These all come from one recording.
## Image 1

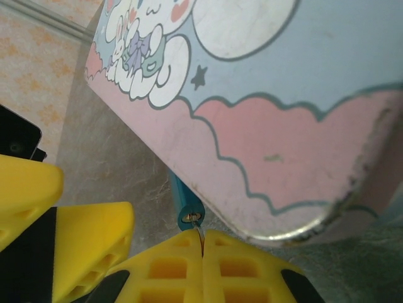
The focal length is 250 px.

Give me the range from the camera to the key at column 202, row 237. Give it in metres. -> 0.083 m
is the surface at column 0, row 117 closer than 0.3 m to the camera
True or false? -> true
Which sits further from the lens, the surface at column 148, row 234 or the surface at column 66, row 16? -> the surface at column 66, row 16
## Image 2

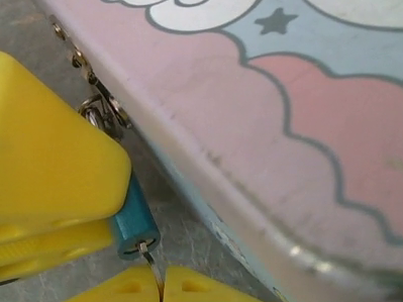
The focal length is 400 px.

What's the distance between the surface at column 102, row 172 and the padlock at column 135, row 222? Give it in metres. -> 0.014 m
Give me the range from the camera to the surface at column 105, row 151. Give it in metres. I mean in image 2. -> 0.087 m
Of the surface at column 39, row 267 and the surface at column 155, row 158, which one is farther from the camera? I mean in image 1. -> the surface at column 155, row 158
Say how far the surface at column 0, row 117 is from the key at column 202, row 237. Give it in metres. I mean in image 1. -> 0.163 m
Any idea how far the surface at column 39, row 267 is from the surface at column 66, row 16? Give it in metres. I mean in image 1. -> 0.749 m
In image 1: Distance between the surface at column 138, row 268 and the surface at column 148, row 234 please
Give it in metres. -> 0.145 m
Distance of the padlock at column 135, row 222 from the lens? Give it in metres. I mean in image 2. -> 0.089 m
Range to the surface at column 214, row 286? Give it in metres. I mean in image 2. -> 0.081 m
